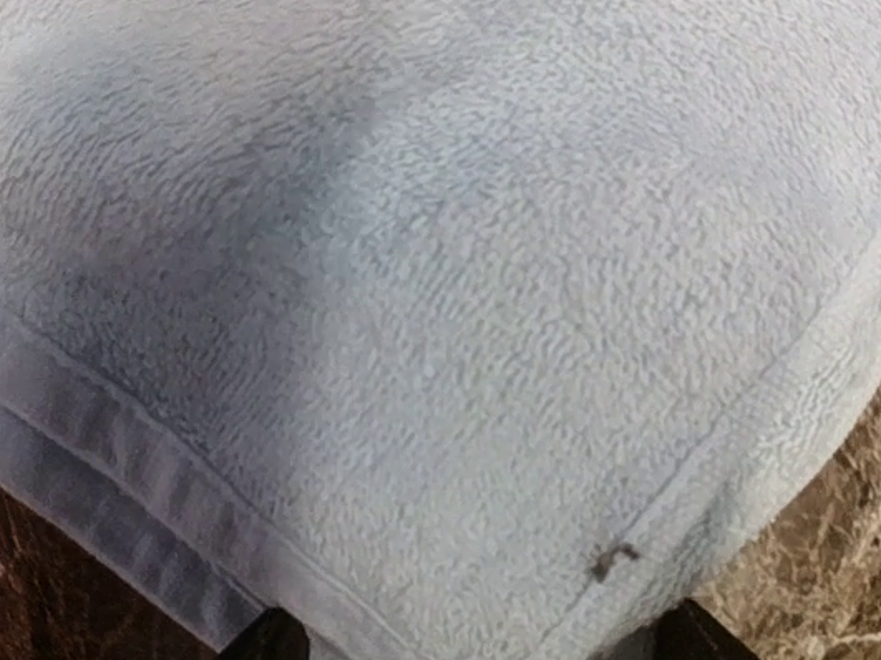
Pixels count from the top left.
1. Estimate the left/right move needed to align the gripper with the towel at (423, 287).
1.0 cm to the left
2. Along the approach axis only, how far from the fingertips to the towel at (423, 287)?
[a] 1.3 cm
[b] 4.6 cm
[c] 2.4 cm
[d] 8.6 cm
[c] 2.4 cm
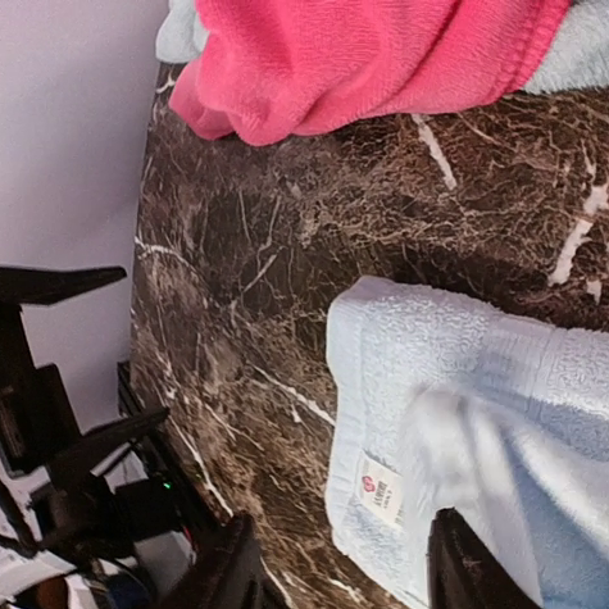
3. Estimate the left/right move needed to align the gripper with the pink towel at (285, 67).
1.9 cm to the left
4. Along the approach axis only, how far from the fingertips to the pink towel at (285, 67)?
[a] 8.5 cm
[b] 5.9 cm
[a] 8.5 cm
